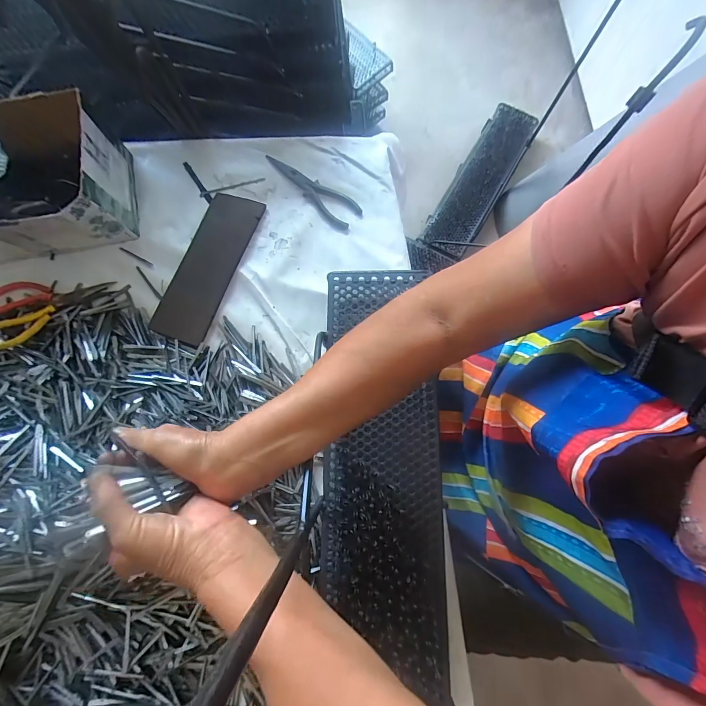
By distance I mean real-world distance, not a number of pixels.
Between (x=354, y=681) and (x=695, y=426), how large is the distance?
24.8 cm

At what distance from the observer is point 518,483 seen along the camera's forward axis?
35.9 centimetres

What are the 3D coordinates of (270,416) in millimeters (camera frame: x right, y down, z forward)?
(-70, 54, 308)

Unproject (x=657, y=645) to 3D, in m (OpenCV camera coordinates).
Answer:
(0.167, 0.160, 0.197)

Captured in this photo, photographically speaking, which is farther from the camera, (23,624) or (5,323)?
(5,323)

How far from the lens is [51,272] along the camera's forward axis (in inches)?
22.83

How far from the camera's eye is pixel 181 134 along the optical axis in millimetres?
608

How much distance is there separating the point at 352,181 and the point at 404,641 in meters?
0.642

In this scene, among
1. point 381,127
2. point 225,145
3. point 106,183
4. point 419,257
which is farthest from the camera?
point 381,127

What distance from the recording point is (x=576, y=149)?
101.0 cm

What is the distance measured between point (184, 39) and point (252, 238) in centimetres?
26.7

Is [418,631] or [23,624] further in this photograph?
[23,624]

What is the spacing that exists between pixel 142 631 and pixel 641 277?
0.600m

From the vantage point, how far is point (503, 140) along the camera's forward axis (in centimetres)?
119.4

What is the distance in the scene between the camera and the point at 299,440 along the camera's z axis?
30.9 centimetres

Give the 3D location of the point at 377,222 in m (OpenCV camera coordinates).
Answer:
(0.040, -0.216, 0.597)

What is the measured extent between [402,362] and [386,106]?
1278 mm

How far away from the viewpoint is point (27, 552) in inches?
16.62

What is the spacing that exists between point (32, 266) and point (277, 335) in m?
0.415

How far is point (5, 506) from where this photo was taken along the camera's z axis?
436 millimetres

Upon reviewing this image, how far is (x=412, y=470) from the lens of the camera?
1.446 ft

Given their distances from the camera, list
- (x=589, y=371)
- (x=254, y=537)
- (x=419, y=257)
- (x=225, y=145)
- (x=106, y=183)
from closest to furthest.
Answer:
1. (x=589, y=371)
2. (x=254, y=537)
3. (x=106, y=183)
4. (x=225, y=145)
5. (x=419, y=257)

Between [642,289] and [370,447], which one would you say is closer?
[642,289]
